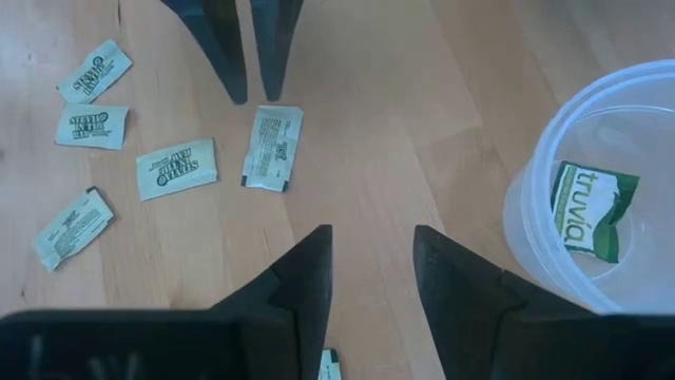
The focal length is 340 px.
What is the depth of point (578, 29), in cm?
22.6
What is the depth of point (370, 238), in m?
0.219
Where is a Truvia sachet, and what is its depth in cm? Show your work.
Position in the image: (591, 211)
Opposite edges: (579, 251), (599, 169)
Apparent size = sqrt((599 - 579)^2 + (251 - 169)^2) = 84 px
Physical size ≈ 5.0 cm
Distance from the camera = focal length * physical size / apparent size = 340 * 5.0 / 84 = 20.2 cm
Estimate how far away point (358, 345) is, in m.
0.206
